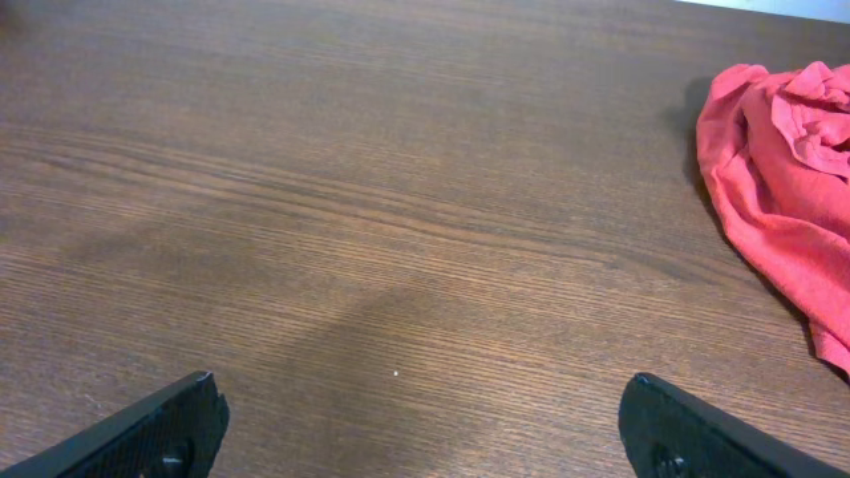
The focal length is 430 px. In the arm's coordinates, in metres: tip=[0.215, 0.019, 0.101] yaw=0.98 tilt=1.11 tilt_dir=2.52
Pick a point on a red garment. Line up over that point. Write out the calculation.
Red garment: pixel (784, 146)
Where the gripper would land: below the picture
Error right in the picture ≈ 0.227 m
Error up in the picture ≈ 0.181 m
Picture right, in the arm's axes = (cos(yaw), sin(yaw)) = (cos(0.98), sin(0.98)) = (0.557, 0.830)
Picture up, in the arm's axes = (-sin(yaw), cos(yaw)) = (-0.830, 0.557)
Move = error right * picture right + error up * picture up = 0.227 * (0.557, 0.830) + 0.181 * (-0.830, 0.557) = (-0.024, 0.289) m
New position = tip + move = (0.215, 0.019) + (-0.024, 0.289) = (0.191, 0.308) m
Length of the move = sqrt((-0.024)^2 + 0.289^2) = 0.290 m
Lined up before the move (within 0.02 m)? 0.290 >= 0.02, so no
